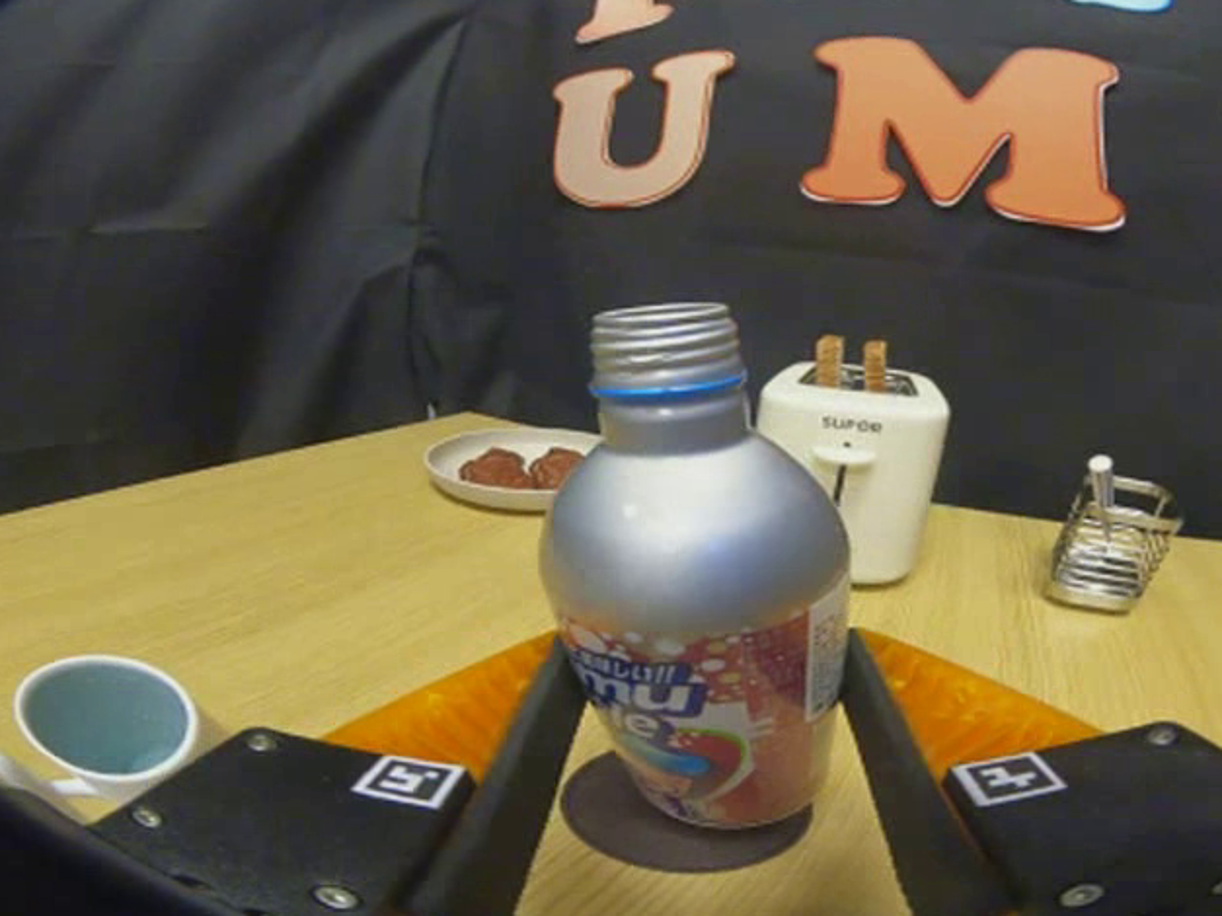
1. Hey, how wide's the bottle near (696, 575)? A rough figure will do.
around 58mm
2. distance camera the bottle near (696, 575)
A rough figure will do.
around 104mm
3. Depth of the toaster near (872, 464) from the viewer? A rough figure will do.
around 388mm
